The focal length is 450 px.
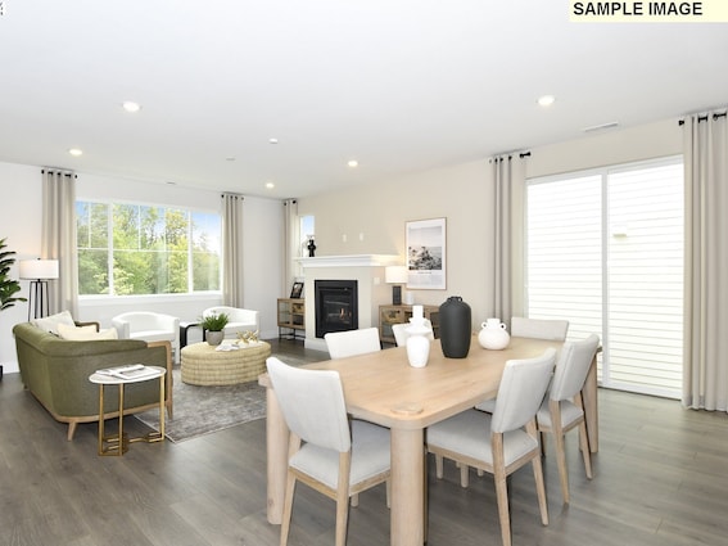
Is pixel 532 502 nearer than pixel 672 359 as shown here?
Yes

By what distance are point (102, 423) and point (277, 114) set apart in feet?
9.50

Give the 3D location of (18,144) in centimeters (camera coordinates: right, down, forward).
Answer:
(-384, -143, 491)

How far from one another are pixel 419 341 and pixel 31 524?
222cm

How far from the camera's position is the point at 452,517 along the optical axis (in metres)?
2.31

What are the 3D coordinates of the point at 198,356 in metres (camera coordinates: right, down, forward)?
(-1.83, 0.92, 4.92)

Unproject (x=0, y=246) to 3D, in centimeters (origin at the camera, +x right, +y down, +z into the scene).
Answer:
(-438, -33, 533)

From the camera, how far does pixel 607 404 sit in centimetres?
430

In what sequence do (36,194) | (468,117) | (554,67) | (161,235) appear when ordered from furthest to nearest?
1. (161,235)
2. (36,194)
3. (468,117)
4. (554,67)

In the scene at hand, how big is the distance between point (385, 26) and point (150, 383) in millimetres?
3253

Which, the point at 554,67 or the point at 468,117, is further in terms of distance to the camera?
the point at 468,117

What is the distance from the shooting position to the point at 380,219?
282 inches

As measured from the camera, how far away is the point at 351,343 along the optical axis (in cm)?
299

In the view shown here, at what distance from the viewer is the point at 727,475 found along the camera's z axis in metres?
2.77

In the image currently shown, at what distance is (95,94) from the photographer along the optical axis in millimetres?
3525

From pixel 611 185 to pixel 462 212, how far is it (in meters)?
1.81

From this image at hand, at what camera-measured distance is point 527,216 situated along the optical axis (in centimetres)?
547

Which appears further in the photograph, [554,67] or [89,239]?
[89,239]

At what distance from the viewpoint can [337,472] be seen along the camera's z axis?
1.90 m

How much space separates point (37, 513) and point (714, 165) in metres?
5.69

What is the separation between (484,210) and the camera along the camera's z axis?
582 cm

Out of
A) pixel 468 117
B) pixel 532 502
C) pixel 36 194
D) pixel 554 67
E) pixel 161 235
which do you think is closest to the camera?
pixel 532 502

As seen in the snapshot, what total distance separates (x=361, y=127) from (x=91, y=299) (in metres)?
4.77
